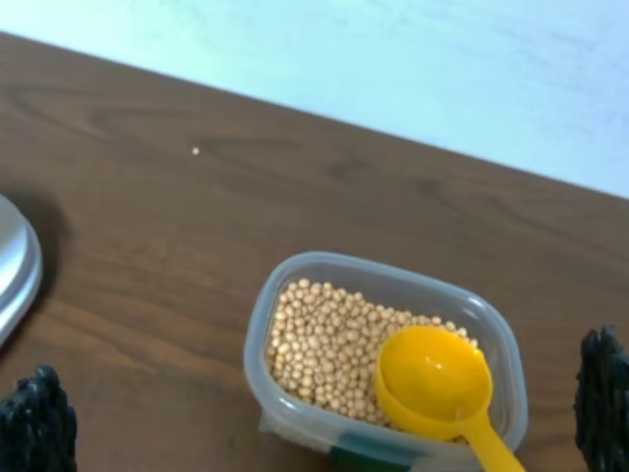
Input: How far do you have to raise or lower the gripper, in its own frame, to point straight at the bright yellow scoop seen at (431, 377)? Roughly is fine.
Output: down: 13 cm
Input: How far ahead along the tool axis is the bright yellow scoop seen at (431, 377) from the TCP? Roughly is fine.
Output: ~16 cm
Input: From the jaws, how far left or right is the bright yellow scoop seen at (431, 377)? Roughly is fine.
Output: right: 7 cm
